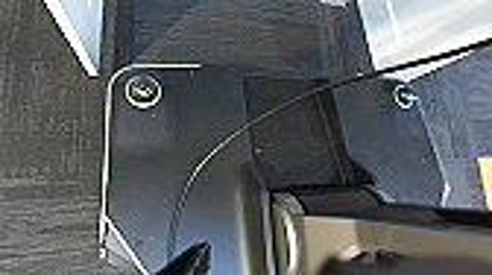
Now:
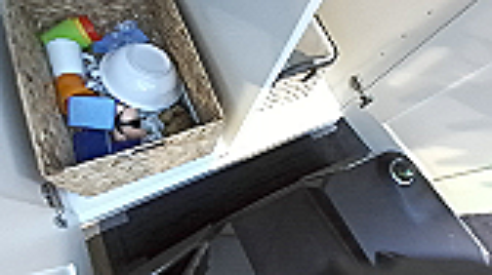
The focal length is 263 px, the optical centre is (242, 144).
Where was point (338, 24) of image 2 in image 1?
out of view
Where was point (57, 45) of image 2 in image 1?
out of view
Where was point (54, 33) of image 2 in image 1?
out of view
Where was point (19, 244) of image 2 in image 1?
out of view
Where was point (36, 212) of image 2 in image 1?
out of view
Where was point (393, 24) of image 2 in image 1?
out of view
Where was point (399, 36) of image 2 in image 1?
out of view
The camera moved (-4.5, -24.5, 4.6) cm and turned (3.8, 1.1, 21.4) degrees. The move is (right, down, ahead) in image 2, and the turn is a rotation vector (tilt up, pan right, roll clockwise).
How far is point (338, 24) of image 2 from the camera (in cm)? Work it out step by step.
Same point in image 1: out of view, so can't triangulate
Depth by eye: about 70.7 cm
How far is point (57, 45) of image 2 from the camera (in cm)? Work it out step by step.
Same point in image 1: out of view, so can't triangulate
Depth by eye: about 61.9 cm
